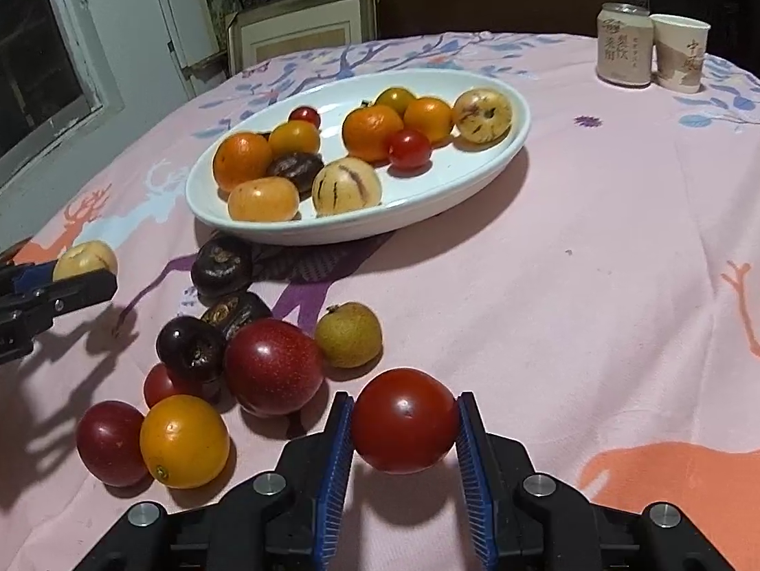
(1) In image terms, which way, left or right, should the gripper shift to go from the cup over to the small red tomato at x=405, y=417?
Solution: left
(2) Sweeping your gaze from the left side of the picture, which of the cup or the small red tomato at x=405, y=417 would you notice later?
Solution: the cup
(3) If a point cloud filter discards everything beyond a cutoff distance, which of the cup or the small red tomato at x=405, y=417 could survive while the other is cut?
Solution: the small red tomato
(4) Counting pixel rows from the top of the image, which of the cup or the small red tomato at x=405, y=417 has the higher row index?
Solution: the small red tomato
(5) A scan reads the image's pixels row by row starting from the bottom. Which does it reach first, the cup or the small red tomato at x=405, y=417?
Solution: the small red tomato
